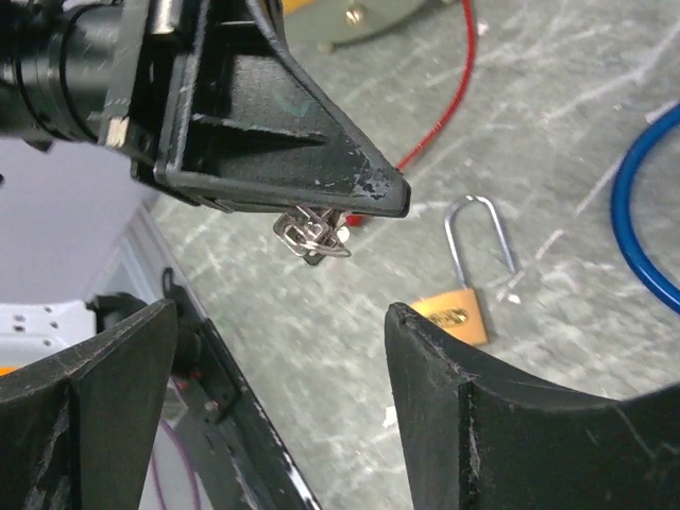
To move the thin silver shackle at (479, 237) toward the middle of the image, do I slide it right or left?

Left

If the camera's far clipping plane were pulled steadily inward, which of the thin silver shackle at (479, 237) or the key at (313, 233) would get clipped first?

The thin silver shackle

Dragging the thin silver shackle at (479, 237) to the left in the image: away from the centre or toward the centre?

Toward the centre

